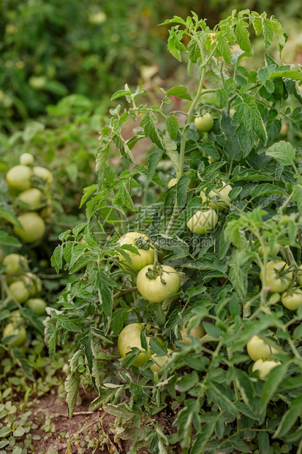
> What's the grasp width for the small green tomato located at column 203, row 221? Measure in m. Just the number.
0.05
> Find the true width of the large green tomato located at column 158, row 283. Measure in m. Just the number.
0.07
> How broad is the serrated green leaf located at column 282, row 152? Measure in m. Just the number.
0.04
